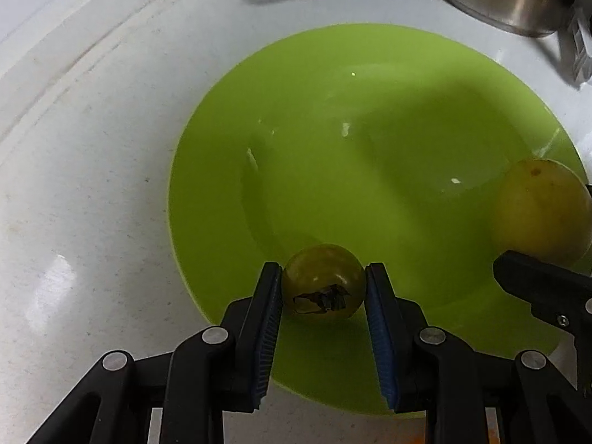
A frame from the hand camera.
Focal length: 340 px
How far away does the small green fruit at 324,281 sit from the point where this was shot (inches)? Depth: 4.1 in.
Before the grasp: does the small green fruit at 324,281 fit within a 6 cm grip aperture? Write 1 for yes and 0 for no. 1
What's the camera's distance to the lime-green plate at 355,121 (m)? It's about 0.185 m away.
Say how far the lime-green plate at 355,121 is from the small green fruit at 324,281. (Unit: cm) It comes to 10.4 cm.
